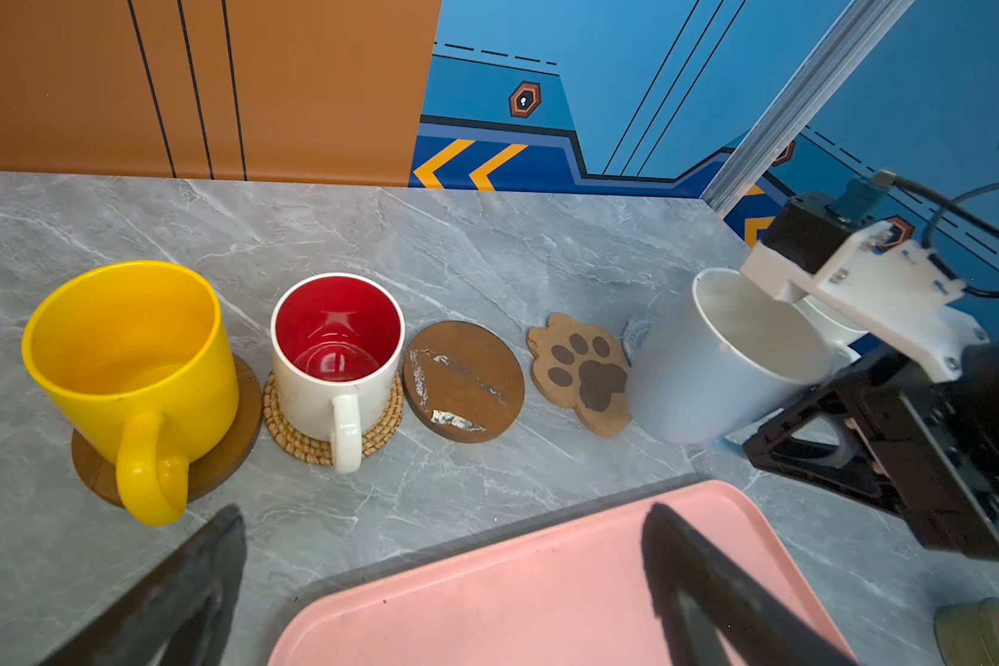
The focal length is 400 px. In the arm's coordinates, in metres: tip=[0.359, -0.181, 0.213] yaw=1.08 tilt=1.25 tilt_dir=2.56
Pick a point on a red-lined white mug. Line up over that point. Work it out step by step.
Red-lined white mug: pixel (337, 319)
Where the gripper would land: (353, 643)
Error right in the picture ≈ -0.042 m
Error up in the picture ≈ 0.172 m
Picture right, in the arm's axes = (cos(yaw), sin(yaw)) = (cos(1.08), sin(1.08)) = (0.471, 0.882)
Picture up, in the arm's axes = (-sin(yaw), cos(yaw)) = (-0.882, 0.471)
Move = error right × picture right + error up × picture up = -0.042 × (0.471, 0.882) + 0.172 × (-0.882, 0.471) = (-0.171, 0.044) m
Goal = tip + move = (0.359, -0.181) + (-0.171, 0.044) = (0.188, -0.137) m
Distance to move = √((-0.171)² + 0.044²) = 0.177 m
Lined up before the move (within 0.02 m)? 0.177 ≥ 0.02, so no
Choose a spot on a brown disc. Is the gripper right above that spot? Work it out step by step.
Brown disc: pixel (461, 367)
Where the gripper would land: (353, 643)
Error right in the picture ≈ 0.067 m
Error up in the picture ≈ 0.179 m
Picture right, in the arm's axes = (cos(yaw), sin(yaw)) = (cos(1.08), sin(1.08)) = (0.471, 0.882)
Picture up, in the arm's axes = (-sin(yaw), cos(yaw)) = (-0.882, 0.471)
Move = error right × picture right + error up × picture up = 0.067 × (0.471, 0.882) + 0.179 × (-0.882, 0.471) = (-0.126, 0.143) m
Goal = tip + move = (0.359, -0.181) + (-0.126, 0.143) = (0.233, -0.038) m
Distance to move = √((-0.126)² + 0.143²) = 0.191 m
Lined up (within 0.02 m)? 0.191 ≥ 0.02, so no
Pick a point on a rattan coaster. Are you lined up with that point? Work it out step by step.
Rattan coaster: pixel (309, 449)
Where the gripper would land: (353, 643)
Error right in the picture ≈ -0.046 m
Error up in the picture ≈ 0.100 m
Picture right, in the arm's axes = (cos(yaw), sin(yaw)) = (cos(1.08), sin(1.08)) = (0.471, 0.882)
Picture up, in the arm's axes = (-sin(yaw), cos(yaw)) = (-0.882, 0.471)
Move = error right × picture right + error up × picture up = -0.046 × (0.471, 0.882) + 0.100 × (-0.882, 0.471) = (-0.110, 0.007) m
Goal = tip + move = (0.359, -0.181) + (-0.110, 0.007) = (0.249, -0.174) m
Distance to move = √((-0.110)² + 0.007²) = 0.110 m
Lined up (within 0.02 m)? 0.110 ≥ 0.02, so no
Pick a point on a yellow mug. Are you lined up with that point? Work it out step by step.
Yellow mug: pixel (125, 339)
Where the gripper would land: (353, 643)
Error right in the picture ≈ -0.160 m
Error up in the picture ≈ 0.126 m
Picture right, in the arm's axes = (cos(yaw), sin(yaw)) = (cos(1.08), sin(1.08)) = (0.471, 0.882)
Picture up, in the arm's axes = (-sin(yaw), cos(yaw)) = (-0.882, 0.471)
Move = error right × picture right + error up × picture up = -0.160 × (0.471, 0.882) + 0.126 × (-0.882, 0.471) = (-0.186, -0.082) m
Goal = tip + move = (0.359, -0.181) + (-0.186, -0.082) = (0.173, -0.263) m
Distance to move = √((-0.186)² + (-0.082)²) = 0.203 m
Lined up (within 0.02 m)? 0.203 ≥ 0.02, so no
